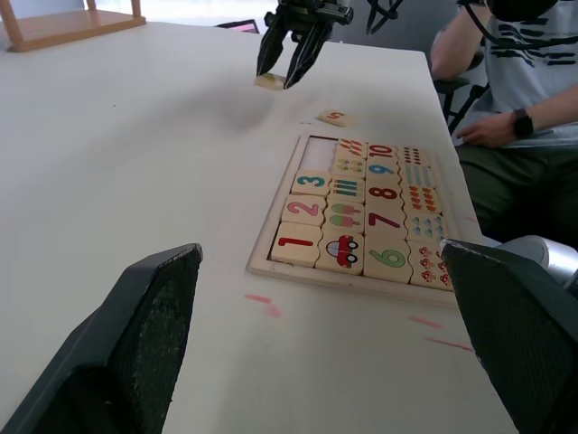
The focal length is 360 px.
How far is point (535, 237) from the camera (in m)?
0.427
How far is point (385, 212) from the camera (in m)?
0.257
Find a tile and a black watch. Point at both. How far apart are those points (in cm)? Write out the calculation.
Tile: pixel (295, 248), depth ≈ 22.2 cm
Black watch: pixel (522, 122), depth ≈ 86.9 cm
Gap across the image ≈ 62.4 cm
Depth gap = 86.9 - 22.2 = 64.7 cm
Straight-line distance = √(gap across the image² + depth gap²) = √(62.4² + 64.7²) = 89.9 cm
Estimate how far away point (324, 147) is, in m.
0.342
